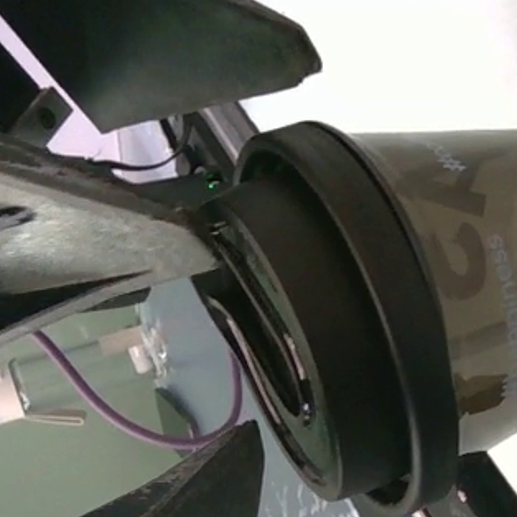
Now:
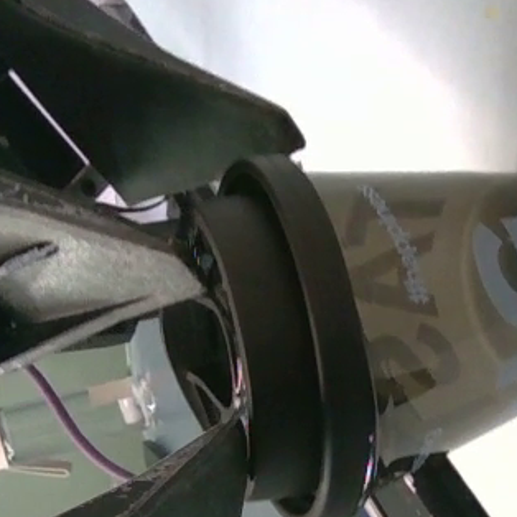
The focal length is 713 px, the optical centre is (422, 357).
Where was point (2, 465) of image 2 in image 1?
[19, 414]
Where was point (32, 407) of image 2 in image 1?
[44, 358]
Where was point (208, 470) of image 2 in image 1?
on the gripper
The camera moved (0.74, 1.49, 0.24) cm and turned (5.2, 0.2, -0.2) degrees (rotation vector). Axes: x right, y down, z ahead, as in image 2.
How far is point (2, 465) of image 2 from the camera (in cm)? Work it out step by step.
Same point in image 1: (19, 414)
Lens distortion: too large to triangulate
Depth ≈ 76.1 cm
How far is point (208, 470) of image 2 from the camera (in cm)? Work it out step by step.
Same point in image 1: it moves with the camera, so can't triangulate
Depth ≈ 12.1 cm
